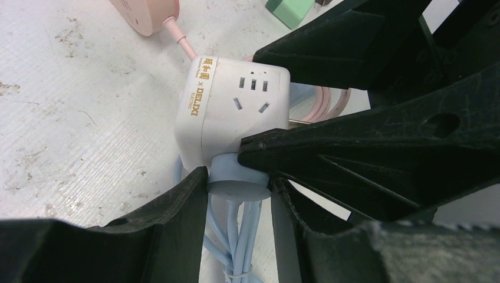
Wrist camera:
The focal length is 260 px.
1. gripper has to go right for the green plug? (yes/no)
Yes.
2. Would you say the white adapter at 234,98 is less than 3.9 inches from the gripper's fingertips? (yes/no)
Yes.
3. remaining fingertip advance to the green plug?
8.9 inches.
